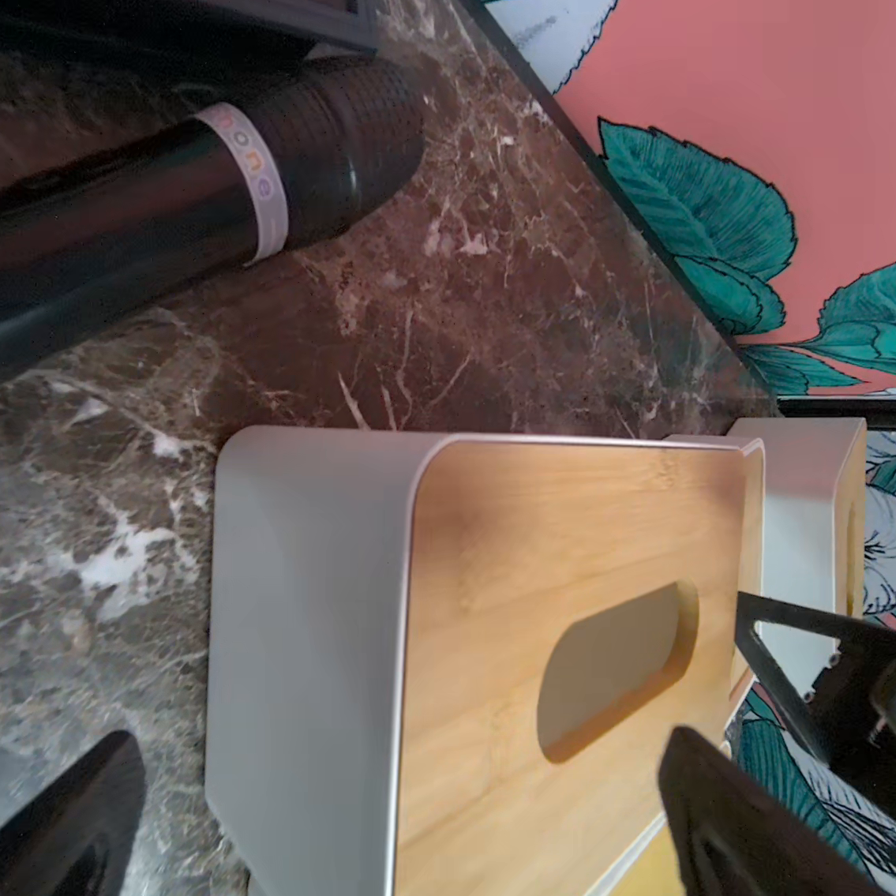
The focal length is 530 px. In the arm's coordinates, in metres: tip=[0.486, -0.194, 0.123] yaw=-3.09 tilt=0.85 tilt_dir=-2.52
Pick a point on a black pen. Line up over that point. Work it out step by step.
Black pen: at (44, 267)
Spot straight below the gripper: (173, 614)
Gap right in the image ≈ -0.038 m
Gap up in the image ≈ 0.087 m
Image right, in the arm's axes = (cos(yaw), sin(yaw)) = (cos(-3.09), sin(-3.09)) = (-0.999, -0.052)
Image up, in the arm's axes = (-sin(yaw), cos(yaw)) = (0.052, -0.999)
Move = gap right × image right + gap up × image up = -0.038 × (-0.999, -0.052) + 0.087 × (0.052, -0.999) = (0.042, -0.085) m
Target = tip + move = (0.486, -0.194) + (0.042, -0.085) = (0.528, -0.279) m
Length of the move = √(0.042² + (-0.085)²) = 0.095 m
Lined up before the move (within 0.02 m)? 0.095 ≥ 0.02, so no
